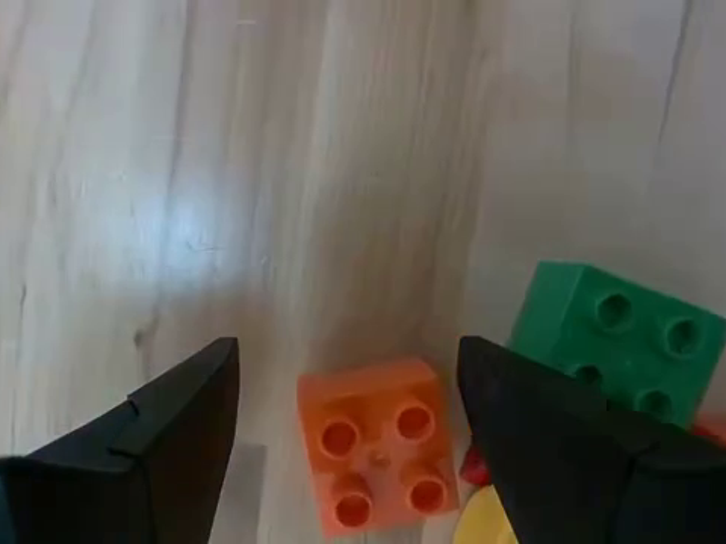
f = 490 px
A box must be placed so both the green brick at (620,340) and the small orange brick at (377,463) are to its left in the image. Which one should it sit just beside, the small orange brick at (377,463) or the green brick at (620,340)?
The green brick
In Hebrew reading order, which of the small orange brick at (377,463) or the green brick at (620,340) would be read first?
The green brick
